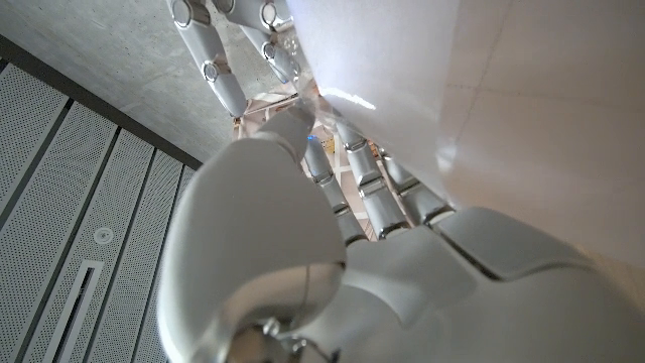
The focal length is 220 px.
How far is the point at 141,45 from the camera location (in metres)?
0.920

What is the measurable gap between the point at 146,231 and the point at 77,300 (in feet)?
1.211

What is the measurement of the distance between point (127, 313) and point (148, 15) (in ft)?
3.939

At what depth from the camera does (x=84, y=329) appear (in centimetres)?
93.6

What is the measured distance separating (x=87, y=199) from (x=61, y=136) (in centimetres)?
26.3

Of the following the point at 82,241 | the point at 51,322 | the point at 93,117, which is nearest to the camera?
the point at 51,322

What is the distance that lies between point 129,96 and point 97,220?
57.4 centimetres

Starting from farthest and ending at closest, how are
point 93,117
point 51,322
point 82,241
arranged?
point 93,117, point 82,241, point 51,322

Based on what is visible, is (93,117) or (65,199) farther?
(93,117)

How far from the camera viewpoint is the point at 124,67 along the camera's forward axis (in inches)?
39.28

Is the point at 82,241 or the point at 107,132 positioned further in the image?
the point at 107,132

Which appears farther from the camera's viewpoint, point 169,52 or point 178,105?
point 178,105

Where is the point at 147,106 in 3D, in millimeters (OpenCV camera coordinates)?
(-902, -395, 1193)

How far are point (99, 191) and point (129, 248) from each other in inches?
11.43

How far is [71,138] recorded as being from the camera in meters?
1.003

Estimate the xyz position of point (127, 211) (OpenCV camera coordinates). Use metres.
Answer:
(-0.980, 0.114, 1.158)

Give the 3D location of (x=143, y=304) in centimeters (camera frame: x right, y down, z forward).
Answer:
(-89.0, 54.9, 115.0)

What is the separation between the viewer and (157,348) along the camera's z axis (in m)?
1.165

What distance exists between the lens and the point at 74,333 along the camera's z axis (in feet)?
2.971

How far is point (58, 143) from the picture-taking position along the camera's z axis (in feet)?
3.158

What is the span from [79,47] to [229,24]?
2.136 ft

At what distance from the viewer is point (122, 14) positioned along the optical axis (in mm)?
822

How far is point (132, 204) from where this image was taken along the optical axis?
1185 mm
